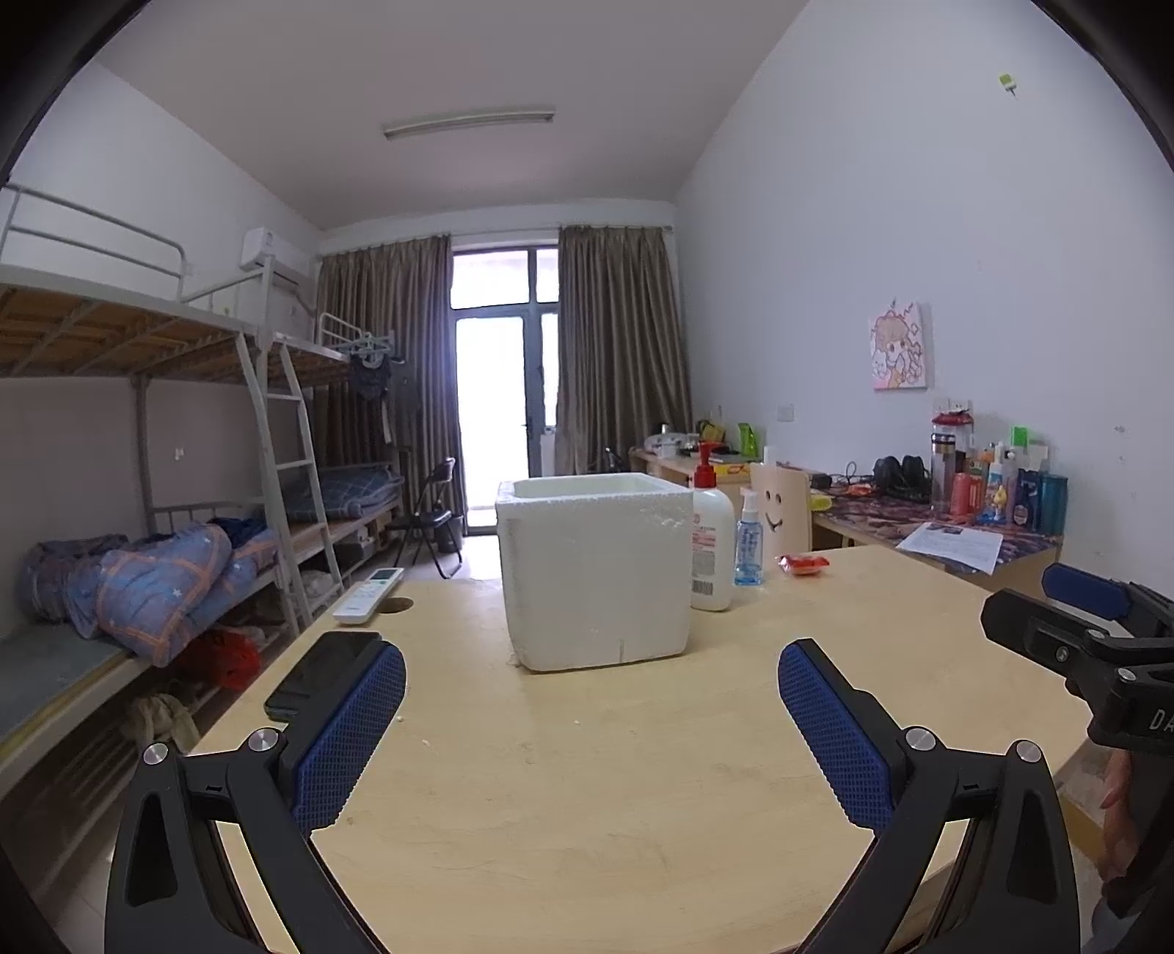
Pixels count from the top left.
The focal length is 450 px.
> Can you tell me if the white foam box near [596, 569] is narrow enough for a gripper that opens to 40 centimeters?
Yes.
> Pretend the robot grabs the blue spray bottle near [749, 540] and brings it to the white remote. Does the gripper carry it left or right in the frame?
left
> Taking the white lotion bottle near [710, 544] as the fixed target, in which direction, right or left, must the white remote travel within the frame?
right
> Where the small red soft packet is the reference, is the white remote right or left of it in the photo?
left
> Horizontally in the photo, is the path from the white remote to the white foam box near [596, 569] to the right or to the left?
right
